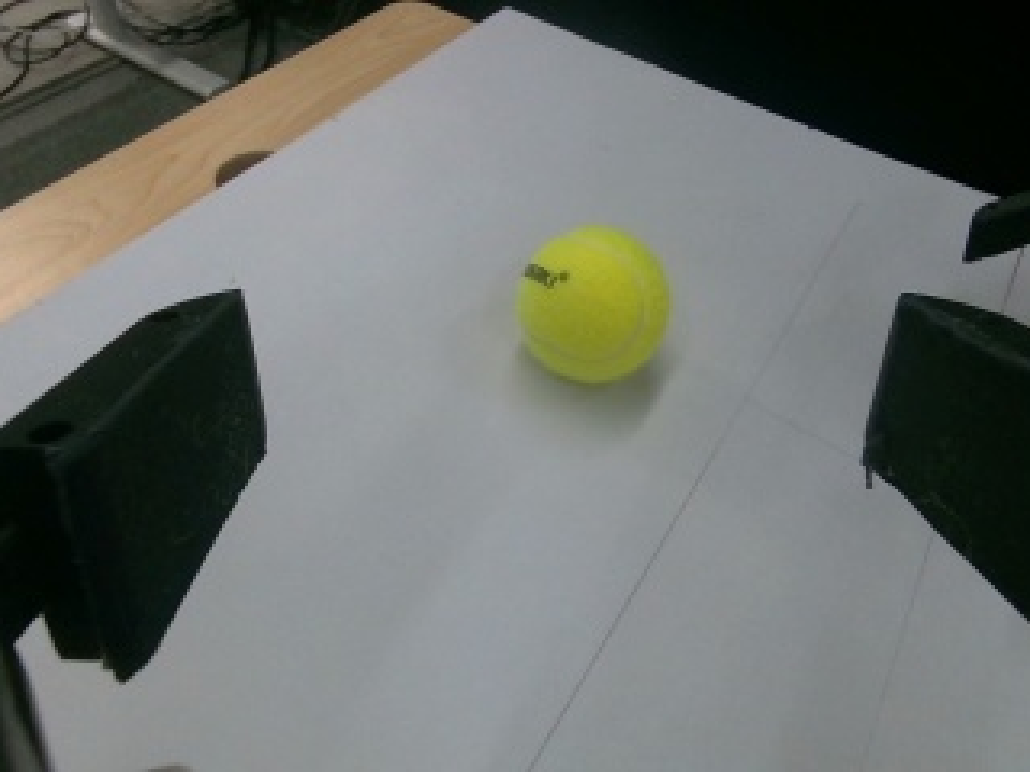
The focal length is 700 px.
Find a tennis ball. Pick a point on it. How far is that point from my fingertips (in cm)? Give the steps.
Where the fingertips would meet: pixel (551, 355), depth ≈ 10.8 cm
Tennis ball: pixel (593, 303), depth ≈ 27.7 cm
Forward = object depth - fingertip depth = 27.7 - 10.8 = 16.9 cm
Right of the fingertips ≈ 2.4 cm
Down from the fingertips ≈ -2.8 cm
Distance = √(forward² + right² + down²) = √(16.9² + 2.4² + (-2.8)²) = 17.3 cm
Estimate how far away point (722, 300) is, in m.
0.365
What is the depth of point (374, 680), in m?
0.235
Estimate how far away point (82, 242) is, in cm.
38.3
